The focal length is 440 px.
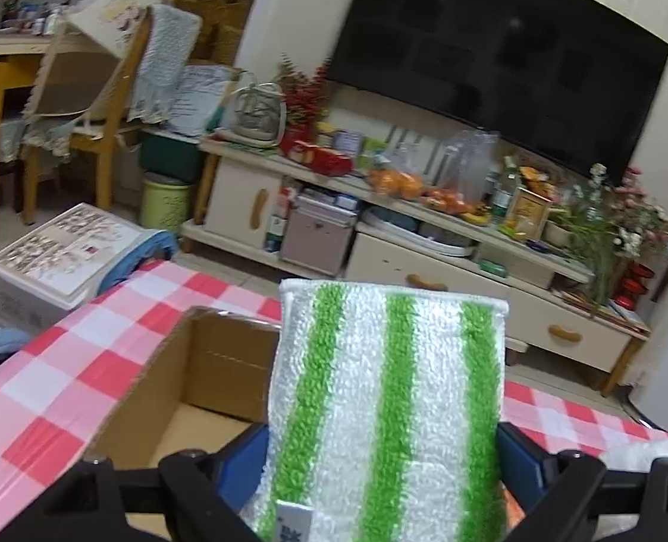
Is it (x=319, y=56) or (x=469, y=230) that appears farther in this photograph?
(x=319, y=56)

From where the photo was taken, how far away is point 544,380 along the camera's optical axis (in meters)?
1.328

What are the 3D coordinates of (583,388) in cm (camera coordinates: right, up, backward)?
(88.2, -40.3, -135.2)

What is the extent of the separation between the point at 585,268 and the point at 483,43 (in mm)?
824

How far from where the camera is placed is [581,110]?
4.162ft

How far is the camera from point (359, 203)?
1329 mm

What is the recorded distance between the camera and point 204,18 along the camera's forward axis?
1.496 meters

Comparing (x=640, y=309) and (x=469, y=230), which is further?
(x=640, y=309)

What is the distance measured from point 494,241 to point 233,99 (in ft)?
3.173

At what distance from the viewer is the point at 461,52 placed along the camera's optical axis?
1299mm

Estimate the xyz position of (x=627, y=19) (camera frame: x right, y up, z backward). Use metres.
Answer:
(0.969, 0.932, -1.113)

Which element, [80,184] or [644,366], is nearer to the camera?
[644,366]

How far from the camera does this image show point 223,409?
32.6 centimetres

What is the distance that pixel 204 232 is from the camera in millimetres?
1429

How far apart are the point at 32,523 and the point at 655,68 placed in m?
1.778

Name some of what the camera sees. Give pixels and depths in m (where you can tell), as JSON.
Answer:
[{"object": "table", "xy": [30, 385], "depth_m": 0.289}, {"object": "open cardboard box", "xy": [196, 379], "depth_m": 0.316}, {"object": "green-and-white striped sponge cloth", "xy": [386, 416]}, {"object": "television", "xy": [499, 70], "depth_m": 1.292}, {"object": "cream cabinet", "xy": [422, 261], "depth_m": 1.311}]

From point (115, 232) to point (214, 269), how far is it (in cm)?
83.8

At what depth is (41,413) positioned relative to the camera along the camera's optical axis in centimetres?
27.1
